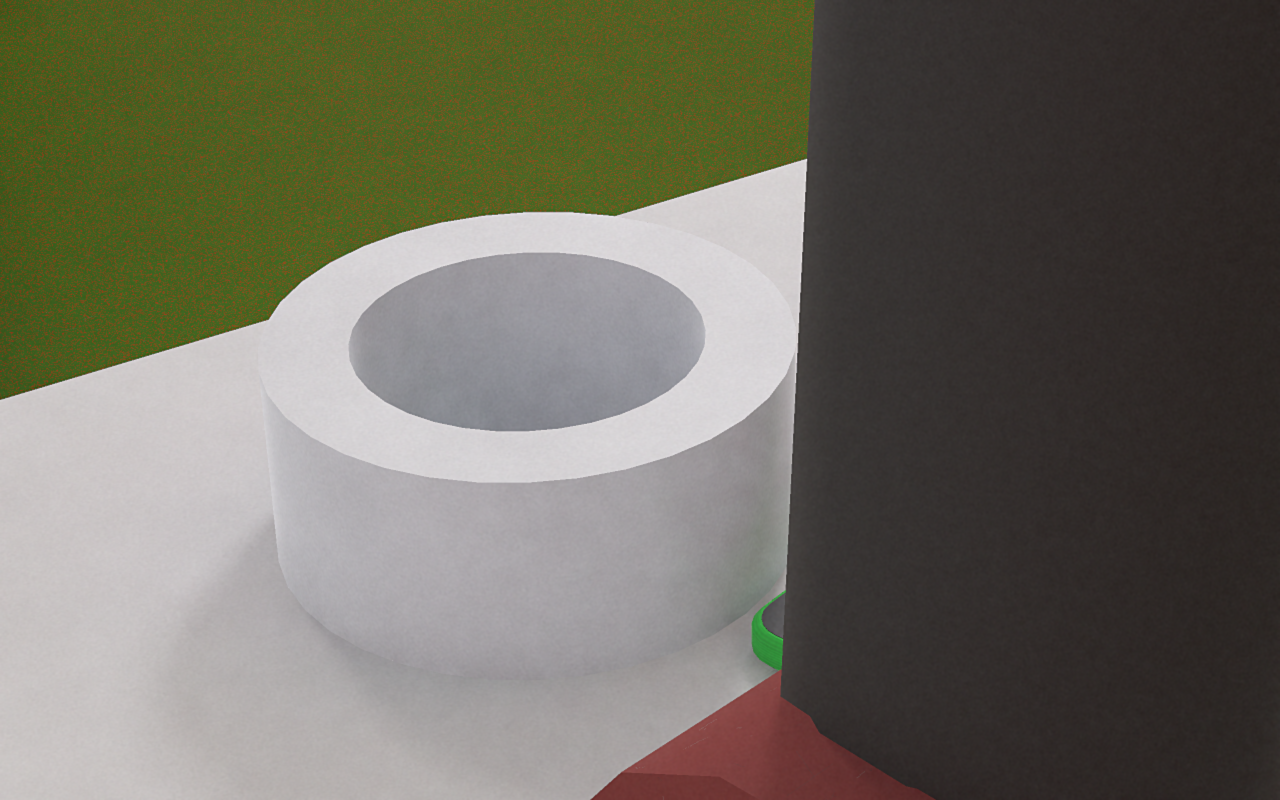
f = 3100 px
dist the surface at column 1045, row 281 to the surface at column 1080, row 315? [centimeters]

about 0.5 cm

How far from the camera would you say the surface at column 1080, row 315 is? [centimeters]

about 31.9 cm

Is the surface at column 1045, row 281 more in the foreground than the surface at column 191, row 681?

yep

Seen from the camera, which is farther off, the surface at column 348, row 237 or the surface at column 492, row 423?

the surface at column 348, row 237

Say the depth of the surface at column 525, row 475. [centimeters]

about 61.2 cm

